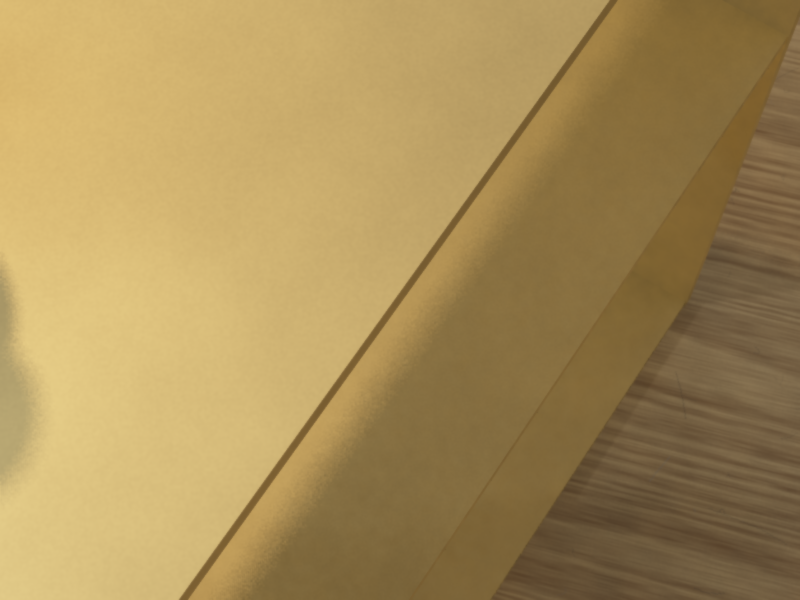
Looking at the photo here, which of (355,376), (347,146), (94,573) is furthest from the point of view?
(355,376)

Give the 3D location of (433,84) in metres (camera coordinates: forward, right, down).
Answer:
(0.314, 0.006, -0.039)

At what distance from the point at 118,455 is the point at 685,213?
1.673 feet

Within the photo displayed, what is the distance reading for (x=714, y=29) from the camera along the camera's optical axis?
608 millimetres

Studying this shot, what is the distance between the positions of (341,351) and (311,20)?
6.4 cm

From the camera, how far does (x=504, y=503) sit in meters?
0.809

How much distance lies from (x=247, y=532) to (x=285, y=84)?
0.257 metres

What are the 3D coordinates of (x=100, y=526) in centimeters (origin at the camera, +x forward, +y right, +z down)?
(28.5, -4.9, 3.7)

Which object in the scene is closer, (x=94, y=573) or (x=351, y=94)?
(x=94, y=573)

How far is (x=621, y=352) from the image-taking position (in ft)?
2.739

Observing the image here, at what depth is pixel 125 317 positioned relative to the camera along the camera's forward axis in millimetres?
298

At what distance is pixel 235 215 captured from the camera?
0.305 metres

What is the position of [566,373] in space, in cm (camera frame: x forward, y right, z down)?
(83.1, 7.9, 3.5)

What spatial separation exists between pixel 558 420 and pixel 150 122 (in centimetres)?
53.2

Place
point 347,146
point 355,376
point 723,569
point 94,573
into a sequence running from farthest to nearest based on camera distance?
point 723,569
point 355,376
point 347,146
point 94,573

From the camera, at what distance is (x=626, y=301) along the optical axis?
844 millimetres

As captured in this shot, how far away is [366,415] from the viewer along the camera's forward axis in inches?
21.98

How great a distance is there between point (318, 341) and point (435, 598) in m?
0.514

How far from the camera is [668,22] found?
60.9cm

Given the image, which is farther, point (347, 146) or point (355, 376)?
point (355, 376)

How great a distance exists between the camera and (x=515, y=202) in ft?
1.918

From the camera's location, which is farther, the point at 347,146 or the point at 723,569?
the point at 723,569

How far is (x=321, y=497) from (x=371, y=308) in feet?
0.847
